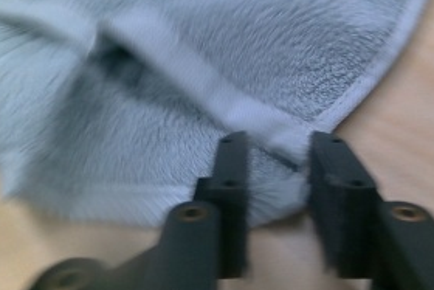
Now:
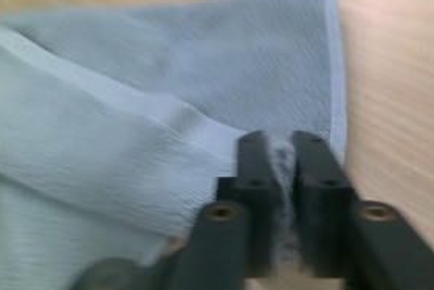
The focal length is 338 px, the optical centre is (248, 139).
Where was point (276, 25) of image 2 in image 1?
out of view
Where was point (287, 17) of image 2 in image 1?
out of view
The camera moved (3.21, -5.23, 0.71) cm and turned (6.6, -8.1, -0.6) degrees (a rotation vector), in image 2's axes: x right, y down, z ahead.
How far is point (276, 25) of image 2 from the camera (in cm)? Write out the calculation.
Match in image 1: out of view, so can't triangulate
Depth ~ 19.7 cm
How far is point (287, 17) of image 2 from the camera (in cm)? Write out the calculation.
Match in image 1: out of view, so can't triangulate
Depth ~ 19.8 cm
